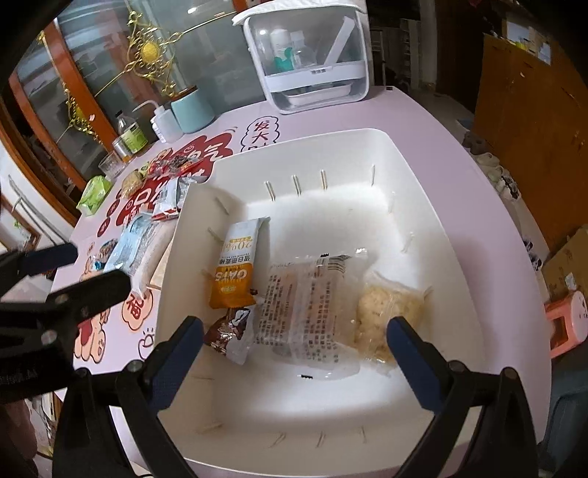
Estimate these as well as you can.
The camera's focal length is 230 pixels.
- What's the camera's distance to the orange-and-white oat bar at (235, 264)? I need it in cm. Round it.
- 24 centimetres
- Quick one: depth of the pink table at (420, 112)? I need it in cm. Round it.
- 39 centimetres
- So how far away from us is the white bin at (409, 211) in this picture? I need it in cm. Round it.
- 21 centimetres
- distance camera the brown wrapped snack at (229, 332)
I need it in cm. Round it.
- 21 centimetres
- Which would the camera see as farther away: the spot at pixel (204, 347) or the pale crumbly pack at (386, 313)?
- The spot at pixel (204, 347)
- What's the z-distance of the spot at pixel (217, 387) from the camera? I need it in cm. Round it.
- 20 centimetres
- what depth is the spot at pixel (230, 72) at
I need it in cm. Round it.
- 51 centimetres
